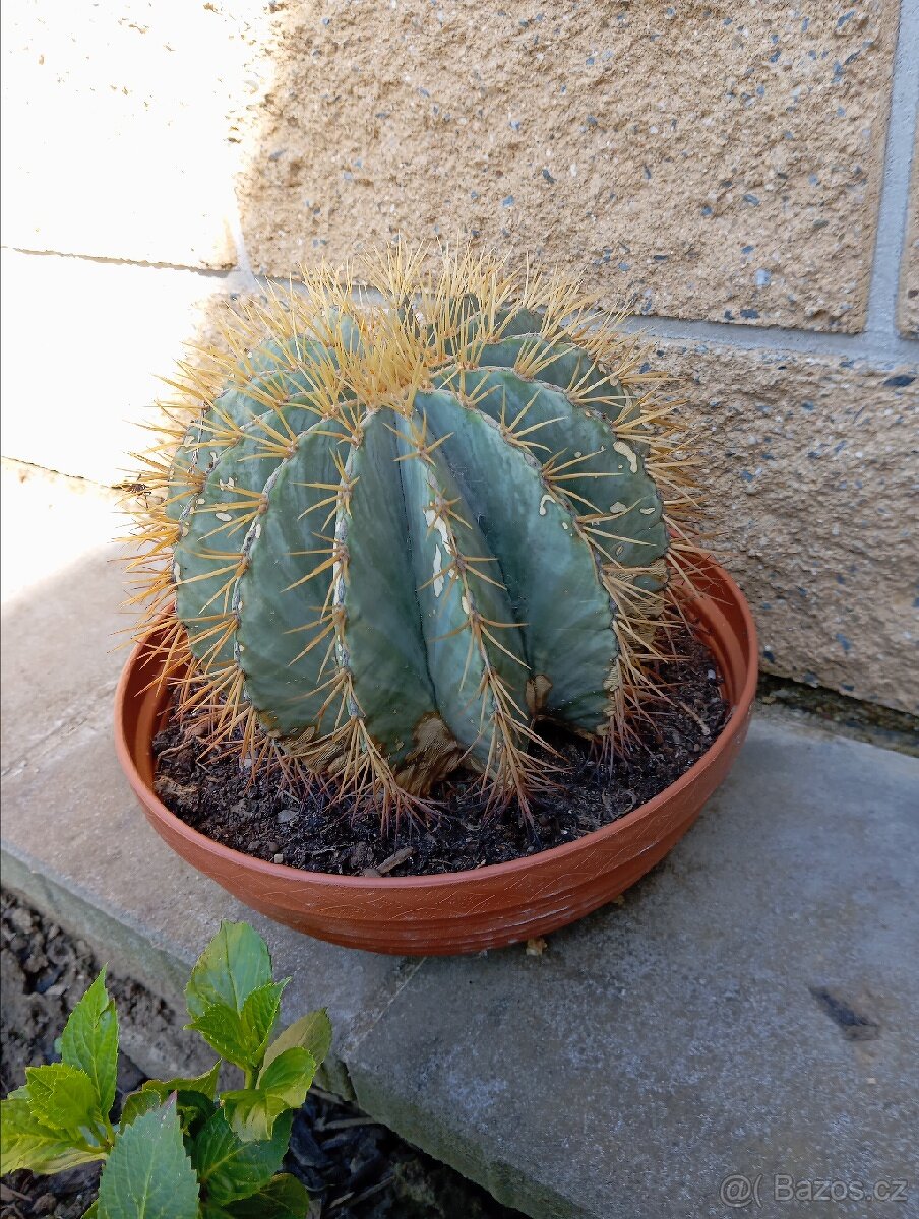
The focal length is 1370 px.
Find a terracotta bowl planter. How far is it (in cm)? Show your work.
Pixel: (481, 889)
Opposite edges: (193, 864), (720, 781)
Size in the image = √((720 - 193)² + (864 - 781)²) = 533 px
Physical size ≈ 26.5 cm
Depth = focal length · physical size / size in the image = 1370 · 26.5 / 533 = 68.1 cm
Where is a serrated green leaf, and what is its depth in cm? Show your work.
Pixel: (95, 1041)
Opposite edges: (103, 969), (103, 1113)
Size in the image = 1113 - 969 = 144 px
Physical size ≈ 6.7 cm
Depth = focal length · physical size / size in the image = 1370 · 6.7 / 144 = 63.7 cm
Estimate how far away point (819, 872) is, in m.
0.78
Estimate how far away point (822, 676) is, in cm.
89.5
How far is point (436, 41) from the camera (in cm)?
83.1
